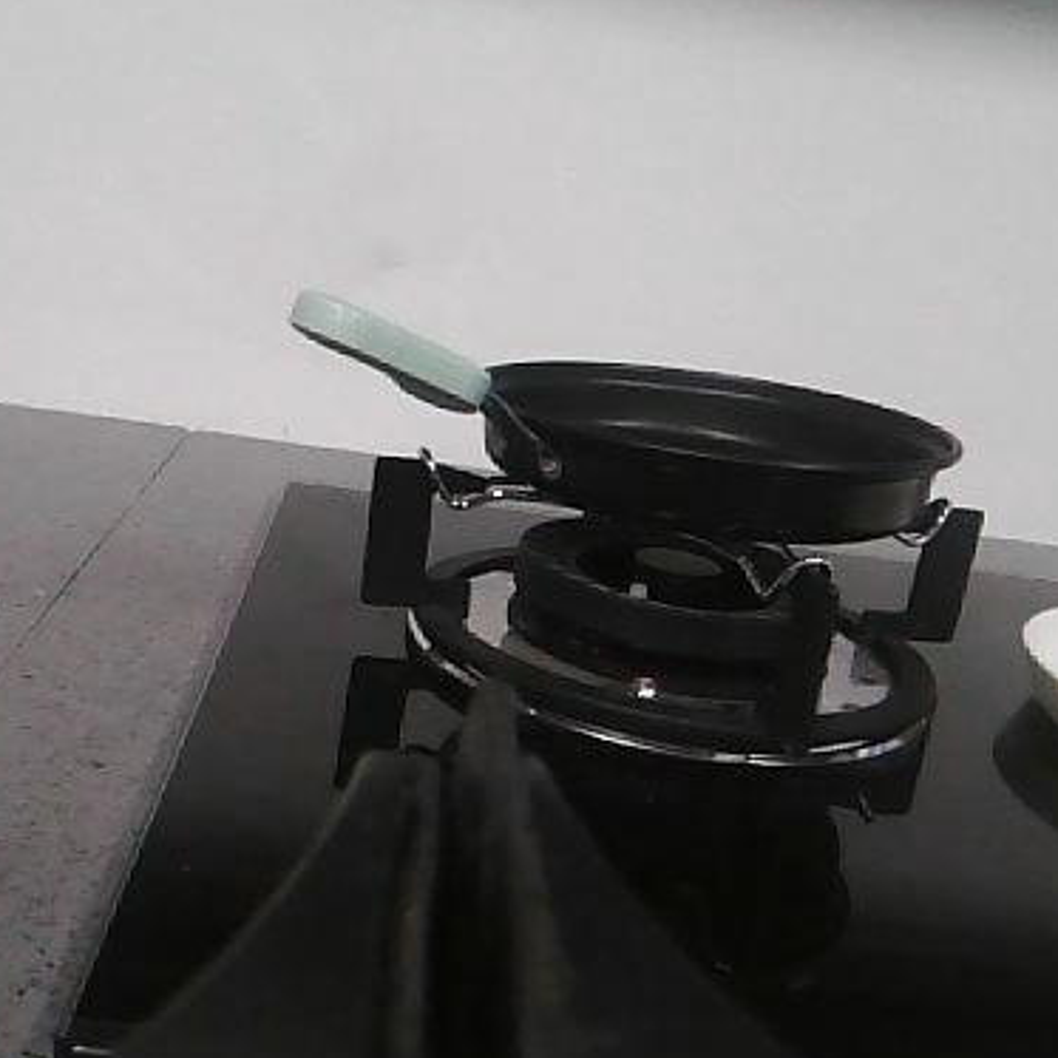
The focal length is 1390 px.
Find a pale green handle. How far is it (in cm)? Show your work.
Position in the image: (435, 372)
Endpoints: (295, 303), (483, 397)
Span in the image = sqrt((483 - 295)^2 + (397 - 303)^2) = 210 px
Real span ≈ 5.8 cm
Depth = focal length * real span / span in the image = 1390 * 5.8 / 210 = 38.4 cm
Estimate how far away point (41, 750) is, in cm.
36.6
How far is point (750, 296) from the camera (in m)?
0.718
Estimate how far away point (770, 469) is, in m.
0.375
